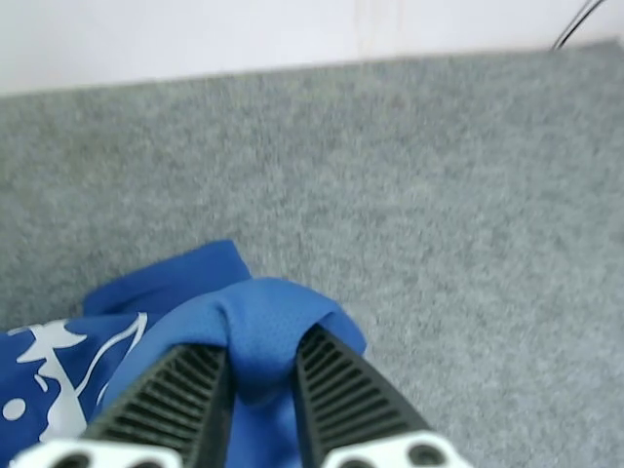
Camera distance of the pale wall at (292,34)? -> 374 mm
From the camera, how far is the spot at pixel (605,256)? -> 347 mm
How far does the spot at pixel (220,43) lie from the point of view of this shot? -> 366 mm
